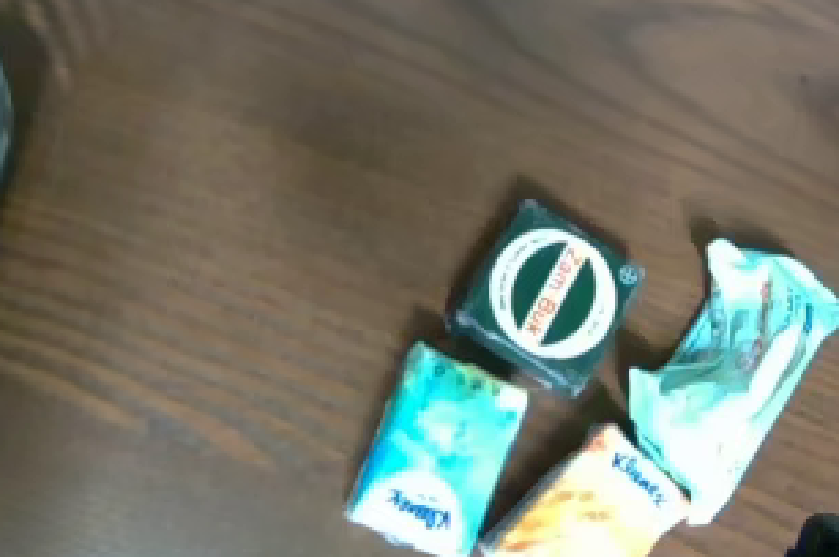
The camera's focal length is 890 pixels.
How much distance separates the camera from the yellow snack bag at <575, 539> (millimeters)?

The camera is 352 mm from the yellow snack bag at <575, 539>.

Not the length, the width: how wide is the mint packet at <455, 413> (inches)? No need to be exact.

Best guess: 2 in.

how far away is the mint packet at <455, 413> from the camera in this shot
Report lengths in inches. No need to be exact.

I'd estimate 14 in.

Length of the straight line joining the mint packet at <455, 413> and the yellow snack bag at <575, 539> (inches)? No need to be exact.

About 3 in, straight-line.

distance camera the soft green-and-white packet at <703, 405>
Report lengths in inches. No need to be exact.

14 in, roughly.

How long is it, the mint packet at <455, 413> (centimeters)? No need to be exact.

I'd put the mint packet at <455, 413> at 7 cm.

